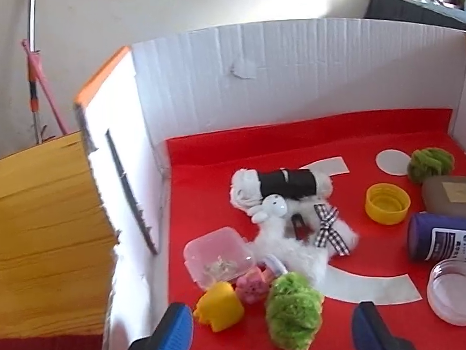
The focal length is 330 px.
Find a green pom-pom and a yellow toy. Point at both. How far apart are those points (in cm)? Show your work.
Green pom-pom: pixel (292, 311), depth: about 13.6 cm
Yellow toy: pixel (218, 308), depth: about 15.0 cm
Offset in the image plane: about 3.4 cm
Depth offset = 15.0 - 13.6 = 1.4 cm
Total distance = sqrt(offset in the image plane^2 + depth offset^2) = sqrt(3.4^2 + 1.4^2) = 3.7 cm
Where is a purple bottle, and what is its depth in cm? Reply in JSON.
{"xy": [436, 237], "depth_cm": 16.7}
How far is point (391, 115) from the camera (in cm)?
26.2
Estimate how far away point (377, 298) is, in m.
0.167
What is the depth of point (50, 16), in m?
0.816
